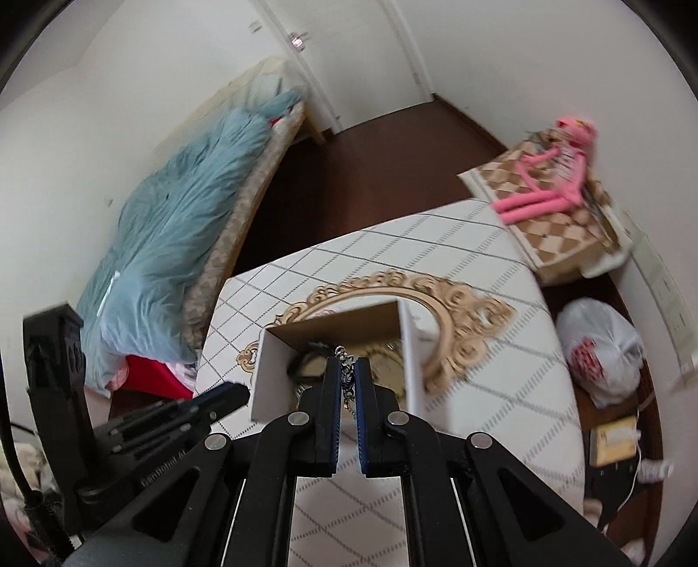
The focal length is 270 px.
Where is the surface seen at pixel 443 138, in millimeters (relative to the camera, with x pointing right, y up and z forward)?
(598, 977, 1377)

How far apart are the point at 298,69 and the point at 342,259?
2.102 metres

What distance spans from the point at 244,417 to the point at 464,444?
1.205 feet

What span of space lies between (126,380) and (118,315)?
13.87 inches

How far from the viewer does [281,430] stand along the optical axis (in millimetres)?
70

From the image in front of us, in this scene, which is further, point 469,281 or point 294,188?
point 294,188

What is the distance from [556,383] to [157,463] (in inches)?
13.05

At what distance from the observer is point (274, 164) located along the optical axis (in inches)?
43.83

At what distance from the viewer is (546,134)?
1.793ft

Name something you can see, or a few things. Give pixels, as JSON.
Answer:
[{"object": "silver chain", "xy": [345, 364]}]

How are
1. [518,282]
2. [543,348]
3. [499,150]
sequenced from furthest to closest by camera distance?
[499,150]
[518,282]
[543,348]

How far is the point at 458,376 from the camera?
265 millimetres

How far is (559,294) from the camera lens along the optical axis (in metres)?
0.607

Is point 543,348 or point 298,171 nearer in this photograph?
point 543,348

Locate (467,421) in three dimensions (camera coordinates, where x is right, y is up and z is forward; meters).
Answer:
(0.123, -0.128, 0.235)

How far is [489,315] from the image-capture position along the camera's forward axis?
0.936ft

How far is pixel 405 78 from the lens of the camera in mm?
1642

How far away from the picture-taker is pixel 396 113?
190.4 centimetres
